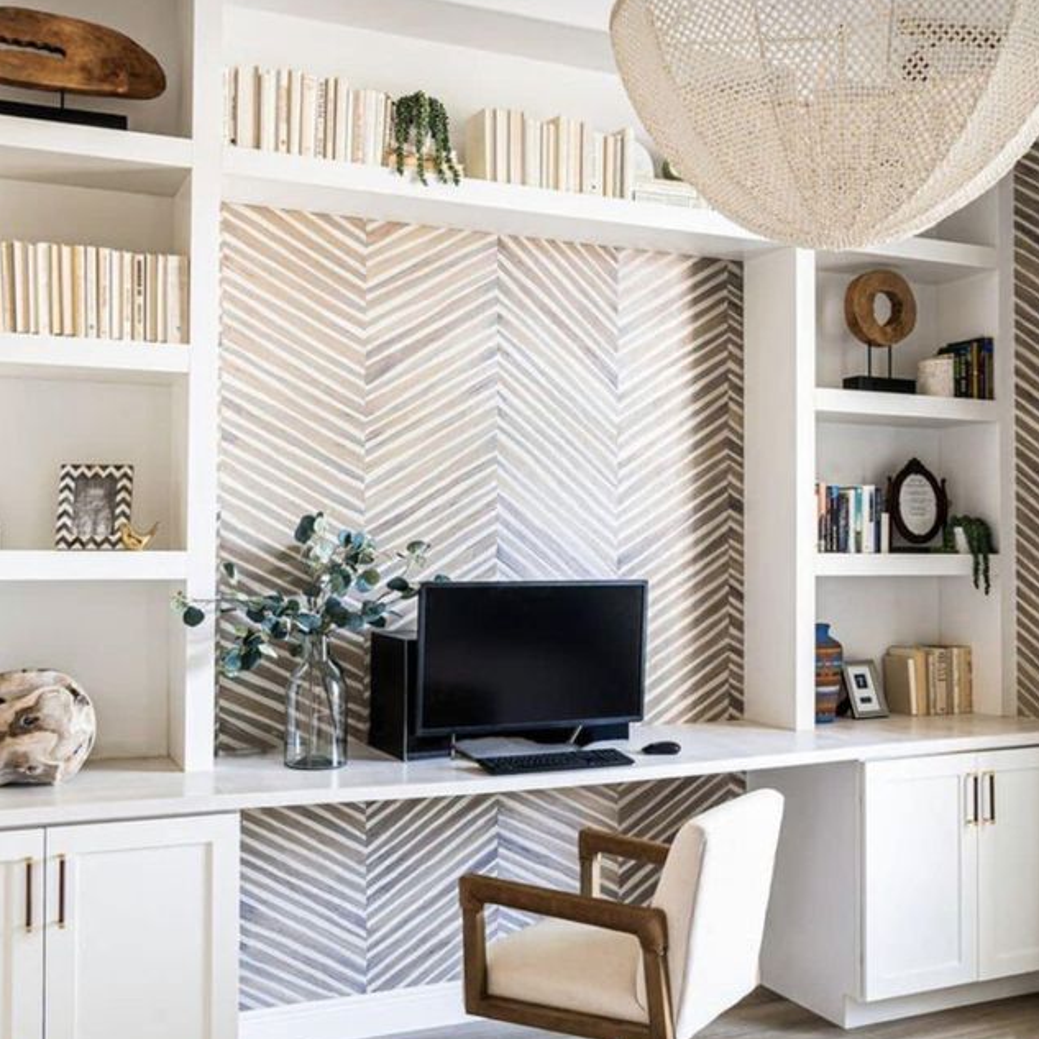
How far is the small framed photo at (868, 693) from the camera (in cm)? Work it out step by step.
Endpoints: (857, 660), (870, 719)
True span ≈ 20.0 cm
Span in the image = sqrt((870 - 857)^2 + (719 - 660)^2) = 60 px
Focal length ≈ 1200 px
Distance = focal length * true span / span in the image = 1200 * 20.0 / 60 = 400.0 cm
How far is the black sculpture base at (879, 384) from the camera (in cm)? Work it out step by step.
Endpoints: (842, 381), (916, 387)
True span ≈ 24.8 cm
Span in the image = sqrt((916 - 842)^2 + (387 - 381)^2) = 74 px
Distance = focal length * true span / span in the image = 1200 * 24.8 / 74 = 402.2 cm
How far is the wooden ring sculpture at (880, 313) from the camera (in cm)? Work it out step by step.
Endpoints: (881, 268), (881, 349)
True span ≈ 27.0 cm
Span in the image = 349 - 268 = 81 px
Distance = focal length * true span / span in the image = 1200 * 27.0 / 81 = 400.0 cm
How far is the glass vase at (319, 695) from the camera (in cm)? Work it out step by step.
Endpoints: (320, 635), (313, 771)
True span ≈ 34.7 cm
Span in the image = sqrt((320 - 313)^2 + (771 - 635)^2) = 136 px
Distance = focal length * true span / span in the image = 1200 * 34.7 / 136 = 306.2 cm
